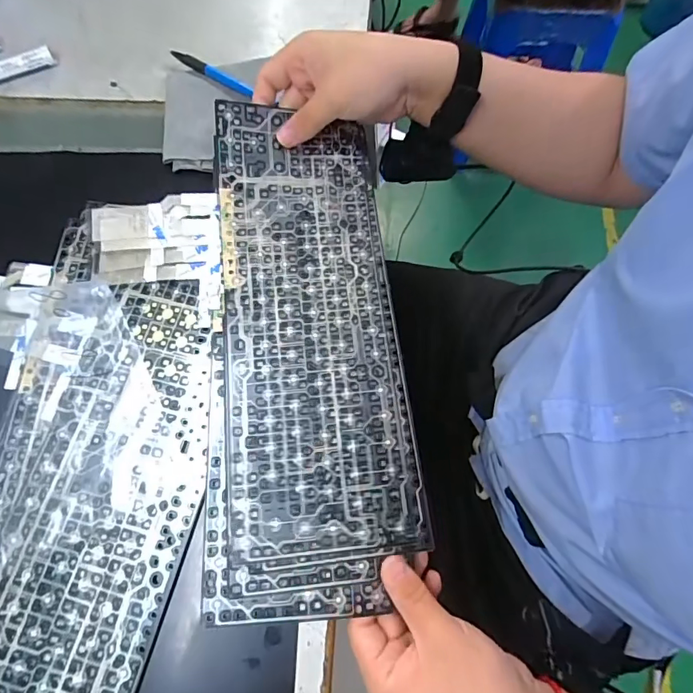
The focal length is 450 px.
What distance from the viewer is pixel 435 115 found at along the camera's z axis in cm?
37.4

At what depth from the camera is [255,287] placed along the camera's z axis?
355mm

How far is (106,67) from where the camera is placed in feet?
1.478

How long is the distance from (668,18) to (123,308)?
222.8 centimetres

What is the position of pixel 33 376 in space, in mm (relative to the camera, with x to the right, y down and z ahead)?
(-232, 22, 335)

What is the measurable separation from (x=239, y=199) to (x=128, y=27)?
0.272 metres

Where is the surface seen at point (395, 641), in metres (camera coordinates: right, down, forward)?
(0.031, 0.184, 0.282)

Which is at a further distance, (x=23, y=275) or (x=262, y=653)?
(x=23, y=275)

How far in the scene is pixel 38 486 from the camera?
1.017 ft

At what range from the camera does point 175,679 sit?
271mm

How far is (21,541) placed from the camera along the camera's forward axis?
299 millimetres

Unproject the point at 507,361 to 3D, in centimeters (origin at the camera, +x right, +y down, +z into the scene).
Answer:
(18.7, 1.8, 52.6)

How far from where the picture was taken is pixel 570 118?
0.377m

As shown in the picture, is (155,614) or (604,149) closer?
(155,614)

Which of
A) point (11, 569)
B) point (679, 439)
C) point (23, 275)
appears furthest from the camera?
point (23, 275)

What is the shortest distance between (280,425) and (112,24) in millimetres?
459

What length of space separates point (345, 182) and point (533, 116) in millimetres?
164

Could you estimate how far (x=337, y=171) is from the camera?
1.269 ft

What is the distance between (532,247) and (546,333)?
43.6 centimetres

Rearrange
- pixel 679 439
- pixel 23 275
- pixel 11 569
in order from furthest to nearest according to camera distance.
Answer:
pixel 23 275 > pixel 11 569 > pixel 679 439

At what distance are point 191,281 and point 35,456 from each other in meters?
0.165

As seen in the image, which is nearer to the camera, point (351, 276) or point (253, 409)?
point (253, 409)

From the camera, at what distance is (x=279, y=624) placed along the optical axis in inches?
11.12
